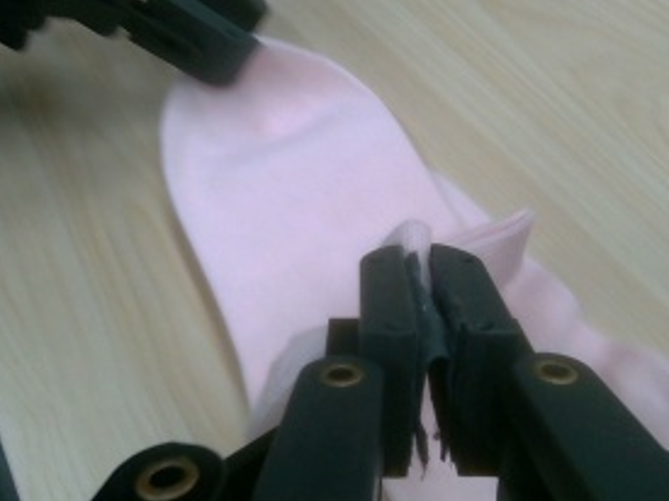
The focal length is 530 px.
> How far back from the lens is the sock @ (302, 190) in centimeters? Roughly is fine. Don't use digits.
nineteen centimetres
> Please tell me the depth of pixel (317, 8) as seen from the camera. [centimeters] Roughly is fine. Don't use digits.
twenty-five centimetres
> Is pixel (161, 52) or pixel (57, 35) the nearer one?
pixel (161, 52)
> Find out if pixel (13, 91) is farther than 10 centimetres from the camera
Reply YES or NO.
YES
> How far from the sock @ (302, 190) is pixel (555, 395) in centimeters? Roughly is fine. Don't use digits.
fourteen centimetres
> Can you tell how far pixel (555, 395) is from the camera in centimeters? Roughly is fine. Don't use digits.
six centimetres
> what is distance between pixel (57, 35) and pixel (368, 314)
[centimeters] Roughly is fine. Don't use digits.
twenty-four centimetres
